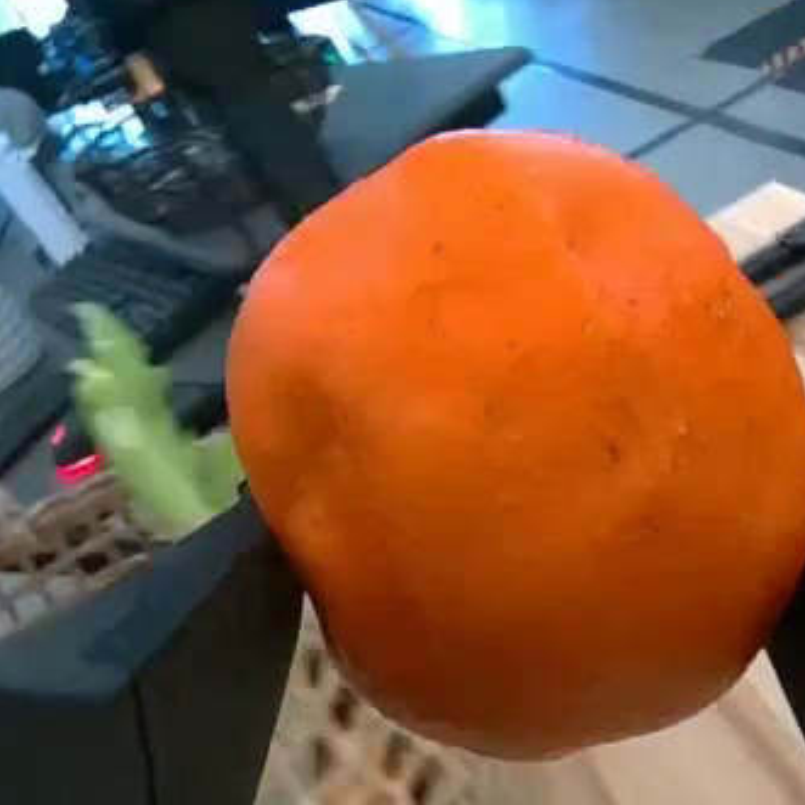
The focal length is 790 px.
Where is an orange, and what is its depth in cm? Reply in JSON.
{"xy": [526, 429], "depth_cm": 7.3}
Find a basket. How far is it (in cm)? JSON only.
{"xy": [66, 545], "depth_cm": 48.2}
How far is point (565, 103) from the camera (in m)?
3.459
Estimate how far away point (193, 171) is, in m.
0.841
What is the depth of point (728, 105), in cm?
283.7
